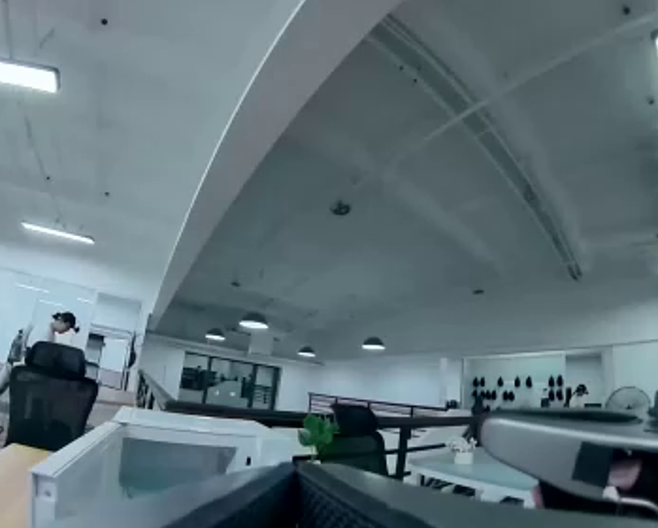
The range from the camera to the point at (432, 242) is 11.2 feet.
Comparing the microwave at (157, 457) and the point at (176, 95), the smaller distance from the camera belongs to the microwave at (157, 457).
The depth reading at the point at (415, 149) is 7.8 feet.
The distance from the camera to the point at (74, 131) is 7.3 feet.
